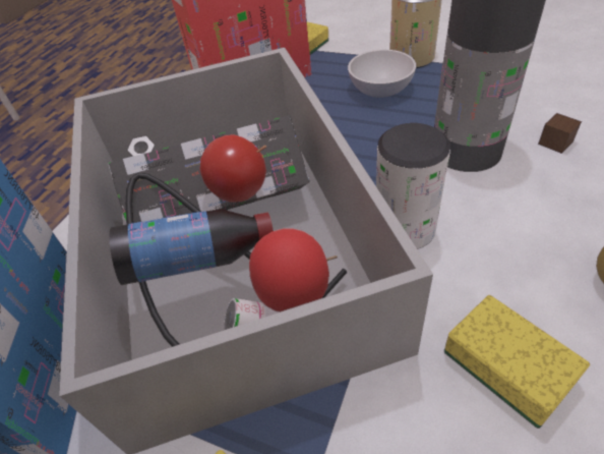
How much distance separates the camera from the spot at pixel 245,294, in cm? Just the number. -> 47.6
Depth to the bottle located at 183,243, please. In cm, please. Just the number. -> 38.7
Is the can located at 416,19 or is the sponge located at 515,359 the farther one from the camera? -> can
What's farther from the viewpoint: the spot at pixel 369,373 or the block located at 559,132? -> block located at 559,132
How far from the camera would you say the spot at pixel 494,335 is, in cm? Just the number. -> 38.9
